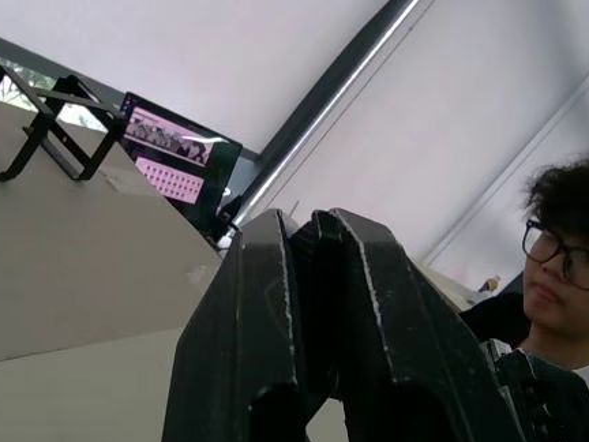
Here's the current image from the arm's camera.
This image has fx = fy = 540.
Which of the spot at pixel column 216, row 164 and the spot at pixel column 142, row 202 is at the front, depth-wise?

the spot at pixel column 142, row 202

Can you tell how much farther the camera is from the spot at pixel column 8, row 379 than from the spot at pixel column 368, row 304 in inches?

approximately 9.7 inches

Would you say the spot at pixel column 116, row 56 lies more than 70 inches from where the camera is?

no

is the spot at pixel column 282, row 250 closer than 2 inches to the camera

no

Estimate the camera's range to the spot at pixel column 563, row 408. (in inches)

approximately 6.5 inches

